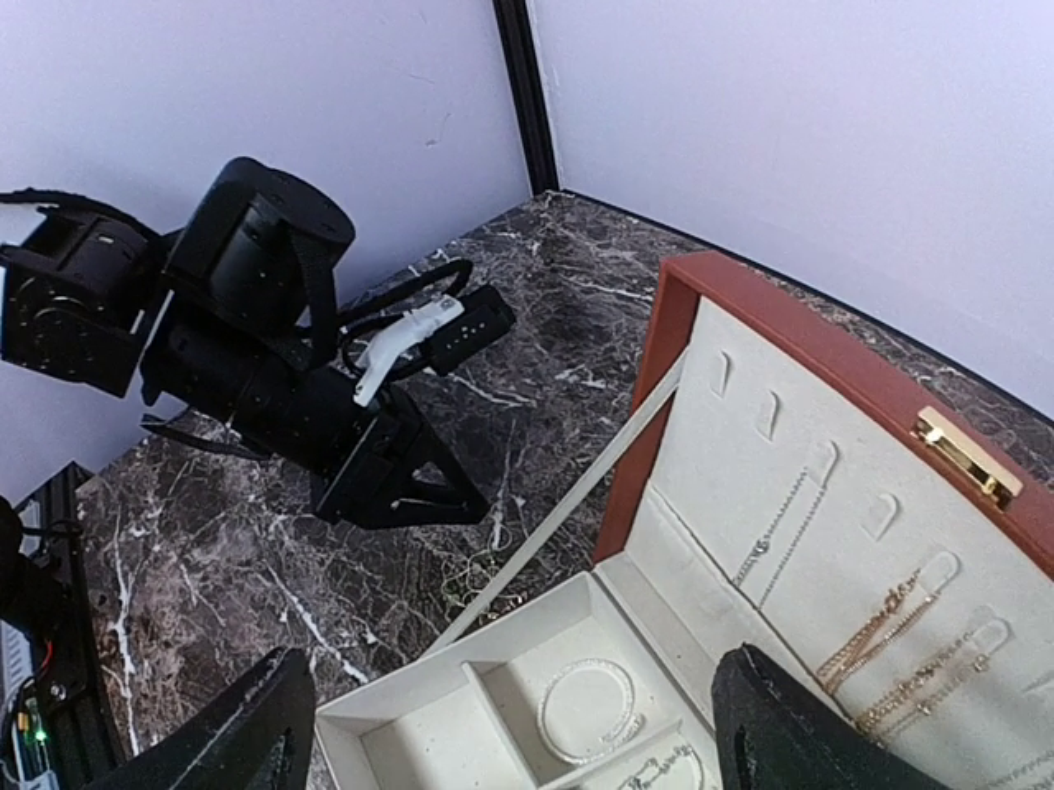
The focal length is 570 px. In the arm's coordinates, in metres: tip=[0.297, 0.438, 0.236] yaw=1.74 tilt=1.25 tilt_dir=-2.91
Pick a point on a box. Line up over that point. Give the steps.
Box: pixel (802, 494)
Where the gripper would land: below the picture
Error right in the picture ≈ 0.089 m
Error up in the picture ≈ 0.070 m
Picture right, in the arm's axes = (cos(yaw), sin(yaw)) = (cos(1.74), sin(1.74)) = (-0.168, 0.986)
Picture up, in the arm's axes = (-sin(yaw), cos(yaw)) = (-0.986, -0.168)
Move = error right · picture right + error up · picture up = 0.089 · (-0.168, 0.986) + 0.070 · (-0.986, -0.168) = (-0.084, 0.076) m
Goal = tip + move = (0.297, 0.438) + (-0.084, 0.076) = (0.213, 0.514) m
Length of the move = √((-0.084)² + 0.076²) = 0.113 m
Lined up before moving (within 0.02 m)? 0.113 ≥ 0.02, so no
